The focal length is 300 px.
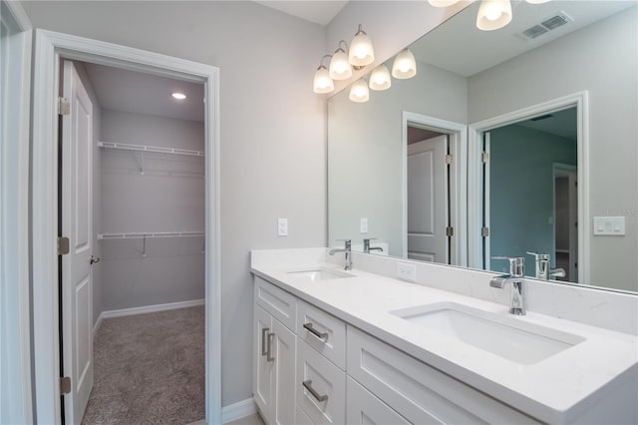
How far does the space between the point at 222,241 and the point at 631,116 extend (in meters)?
1.79

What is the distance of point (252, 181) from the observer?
190 centimetres

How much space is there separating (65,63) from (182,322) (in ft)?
9.05

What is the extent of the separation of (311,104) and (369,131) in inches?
18.7

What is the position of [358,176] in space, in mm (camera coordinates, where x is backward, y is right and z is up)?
(-2012, 264, 244)

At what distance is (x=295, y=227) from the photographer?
80.4 inches

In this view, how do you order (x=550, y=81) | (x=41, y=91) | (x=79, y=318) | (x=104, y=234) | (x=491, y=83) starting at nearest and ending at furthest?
(x=550, y=81), (x=491, y=83), (x=41, y=91), (x=79, y=318), (x=104, y=234)

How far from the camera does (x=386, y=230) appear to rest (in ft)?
5.84

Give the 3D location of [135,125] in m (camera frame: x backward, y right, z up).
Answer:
(-3.72, -2.27, 1.08)

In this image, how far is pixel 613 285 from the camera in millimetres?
854

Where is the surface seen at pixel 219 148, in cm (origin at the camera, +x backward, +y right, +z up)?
(-179, -59, 38)

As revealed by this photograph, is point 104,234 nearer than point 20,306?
No

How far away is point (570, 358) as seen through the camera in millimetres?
656

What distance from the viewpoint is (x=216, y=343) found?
1760mm

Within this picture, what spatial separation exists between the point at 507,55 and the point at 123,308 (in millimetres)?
4370

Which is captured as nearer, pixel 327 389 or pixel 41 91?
pixel 327 389

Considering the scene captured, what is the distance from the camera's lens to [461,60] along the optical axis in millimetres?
1328

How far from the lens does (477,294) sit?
1.16 metres

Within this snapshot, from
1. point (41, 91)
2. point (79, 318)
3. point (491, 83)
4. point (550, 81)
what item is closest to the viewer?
point (550, 81)

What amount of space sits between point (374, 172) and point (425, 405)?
4.62 ft

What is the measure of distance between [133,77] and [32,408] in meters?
2.56

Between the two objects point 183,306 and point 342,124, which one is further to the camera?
point 183,306

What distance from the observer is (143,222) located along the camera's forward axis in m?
3.78
